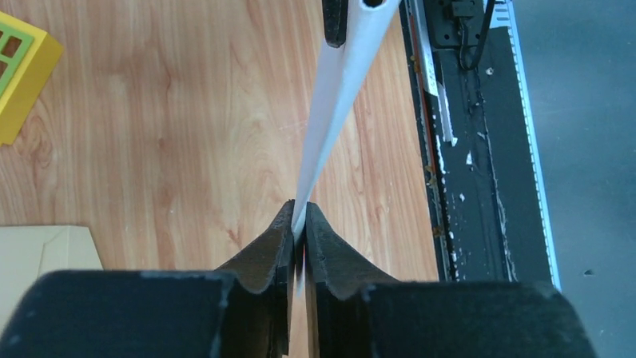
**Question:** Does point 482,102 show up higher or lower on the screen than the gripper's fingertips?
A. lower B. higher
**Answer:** B.

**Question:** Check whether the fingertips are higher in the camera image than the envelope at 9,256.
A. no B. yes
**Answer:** B.

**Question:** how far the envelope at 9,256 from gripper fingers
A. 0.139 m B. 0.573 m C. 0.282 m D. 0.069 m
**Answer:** C.

